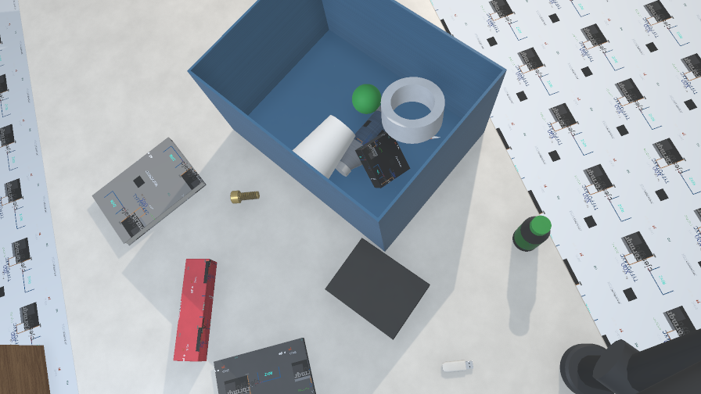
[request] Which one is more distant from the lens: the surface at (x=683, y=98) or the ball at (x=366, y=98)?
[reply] The surface at (x=683, y=98).
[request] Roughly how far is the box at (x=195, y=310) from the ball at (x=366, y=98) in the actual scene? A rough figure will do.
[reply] 489 millimeters.
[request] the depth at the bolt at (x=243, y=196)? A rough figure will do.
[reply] 919 millimeters.
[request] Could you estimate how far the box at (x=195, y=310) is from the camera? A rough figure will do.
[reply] 843 millimeters.
